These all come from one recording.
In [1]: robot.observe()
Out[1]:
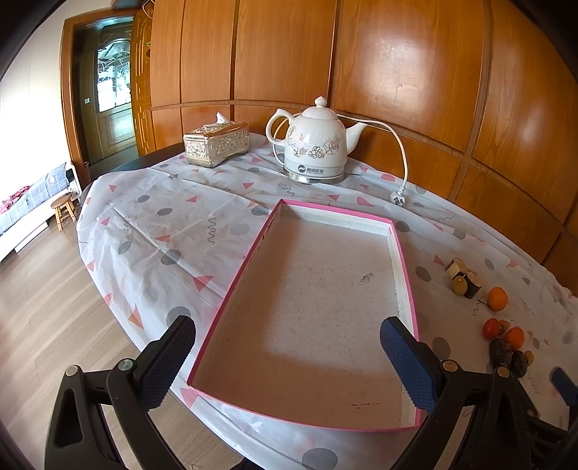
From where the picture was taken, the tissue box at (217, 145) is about 510 mm away.
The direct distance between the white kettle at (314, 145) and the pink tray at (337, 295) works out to 320 mm.
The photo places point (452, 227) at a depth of 386 mm.
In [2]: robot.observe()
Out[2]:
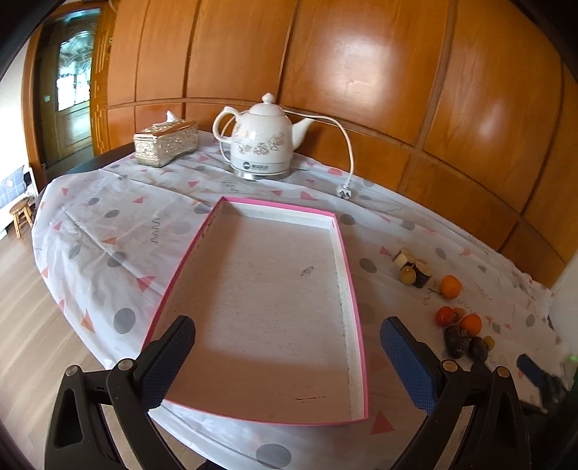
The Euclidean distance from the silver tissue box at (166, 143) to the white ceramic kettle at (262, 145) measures 268 mm.
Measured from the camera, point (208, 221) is 289 mm away.
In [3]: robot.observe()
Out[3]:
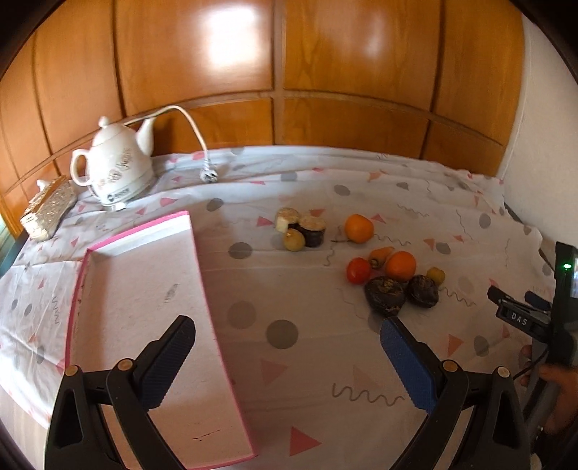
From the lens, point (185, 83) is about 334 mm away.
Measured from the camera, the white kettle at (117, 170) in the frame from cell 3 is 309 mm away.
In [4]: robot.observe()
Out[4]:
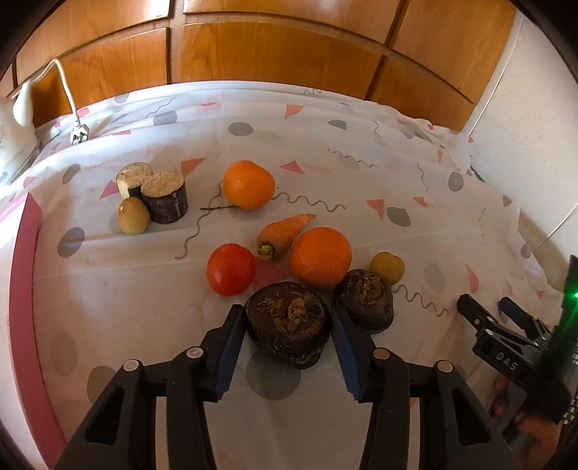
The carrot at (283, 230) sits 146 mm from the camera.
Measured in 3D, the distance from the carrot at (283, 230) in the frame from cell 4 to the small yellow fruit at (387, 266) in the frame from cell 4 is 76 mm.
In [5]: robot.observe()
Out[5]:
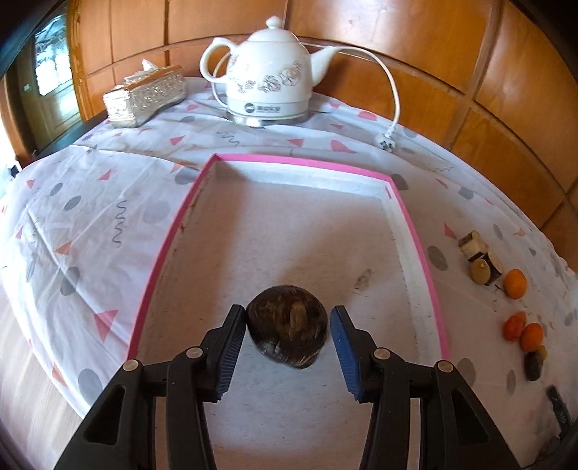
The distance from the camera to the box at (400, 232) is 179 mm.
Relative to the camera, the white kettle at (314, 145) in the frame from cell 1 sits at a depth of 418 mm.
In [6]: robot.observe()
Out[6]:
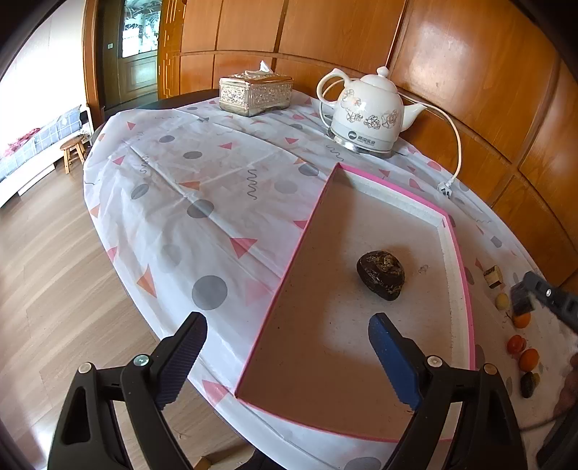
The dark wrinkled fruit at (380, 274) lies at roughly 175 mm from the camera.
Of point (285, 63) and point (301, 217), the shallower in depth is point (301, 217).
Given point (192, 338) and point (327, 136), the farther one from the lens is point (327, 136).
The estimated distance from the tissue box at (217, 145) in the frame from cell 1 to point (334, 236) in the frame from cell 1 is 403 mm.
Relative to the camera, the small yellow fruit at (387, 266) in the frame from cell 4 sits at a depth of 143 mm.
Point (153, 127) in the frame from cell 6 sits 363 mm from the camera.
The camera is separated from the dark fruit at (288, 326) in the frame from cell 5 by 105 mm.
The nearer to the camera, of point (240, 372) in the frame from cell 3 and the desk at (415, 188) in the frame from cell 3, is point (240, 372) in the frame from cell 3.
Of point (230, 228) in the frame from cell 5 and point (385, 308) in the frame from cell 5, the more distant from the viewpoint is point (230, 228) in the frame from cell 5.
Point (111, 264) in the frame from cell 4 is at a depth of 117 mm.
